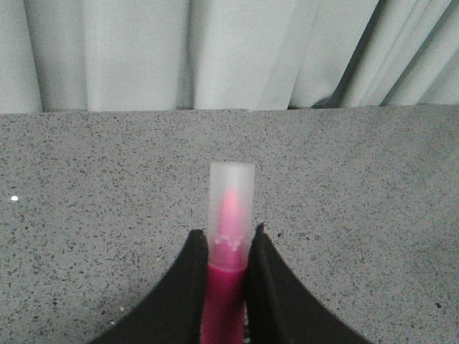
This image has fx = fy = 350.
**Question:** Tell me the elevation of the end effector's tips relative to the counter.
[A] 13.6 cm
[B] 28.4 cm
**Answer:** A

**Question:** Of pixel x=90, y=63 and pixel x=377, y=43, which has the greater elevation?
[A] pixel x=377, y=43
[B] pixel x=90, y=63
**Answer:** A

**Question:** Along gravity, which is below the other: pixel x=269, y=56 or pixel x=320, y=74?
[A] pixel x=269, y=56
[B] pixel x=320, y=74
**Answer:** B

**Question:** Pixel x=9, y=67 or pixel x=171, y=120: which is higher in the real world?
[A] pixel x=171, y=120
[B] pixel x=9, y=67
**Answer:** B

